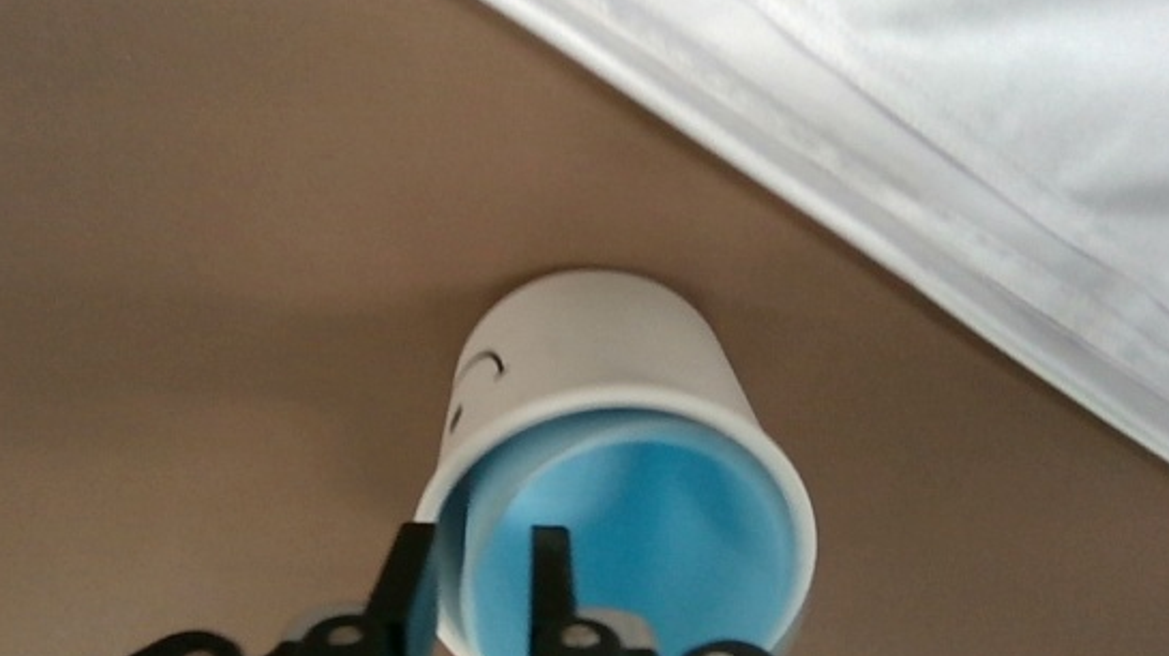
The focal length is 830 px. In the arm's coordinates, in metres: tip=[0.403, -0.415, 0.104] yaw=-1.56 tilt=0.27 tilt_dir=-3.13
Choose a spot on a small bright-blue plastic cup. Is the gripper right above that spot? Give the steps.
Small bright-blue plastic cup: at (646, 532)
Going straight down, the gripper lands at: (489, 506)
Error right in the image ≈ 0.043 m
Error up in the image ≈ -0.040 m
Image right, in the arm's axes = (cos(yaw), sin(yaw)) = (cos(-1.56), sin(-1.56)) = (0.011, -1.000)
Image up, in the arm's axes = (-sin(yaw), cos(yaw)) = (1.000, 0.011)
Move = error right · image right + error up · image up = 0.043 · (0.011, -1.000) + (-0.040) · (1.000, 0.011) = (-0.040, -0.043) m
New position = tip + move = (0.403, -0.415) + (-0.040, -0.043) = (0.363, -0.458) m
Distance to move = √((-0.040)² + (-0.043)²) = 0.059 m
Lined up (within 0.02 m)? 0.059 ≥ 0.02, so no
